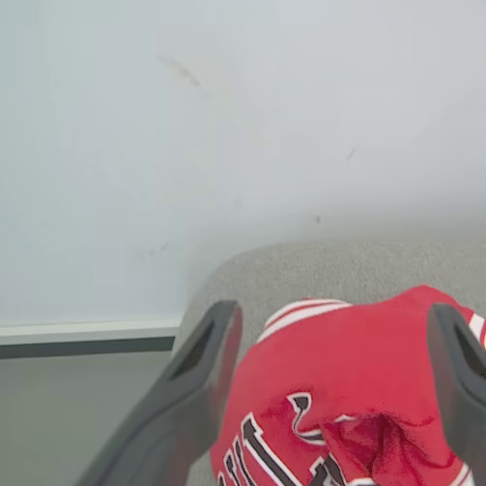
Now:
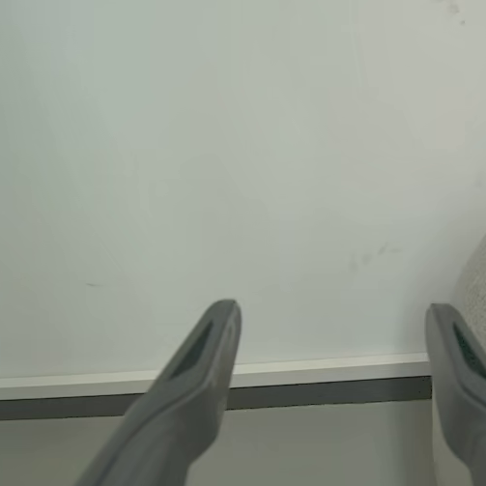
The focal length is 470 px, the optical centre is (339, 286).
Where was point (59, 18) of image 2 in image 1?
out of view
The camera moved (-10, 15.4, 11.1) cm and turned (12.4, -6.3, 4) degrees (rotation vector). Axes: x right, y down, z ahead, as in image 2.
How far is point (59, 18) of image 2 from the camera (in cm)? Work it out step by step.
Match in image 1: out of view, so can't triangulate
Depth by eye ≈ 34.8 cm
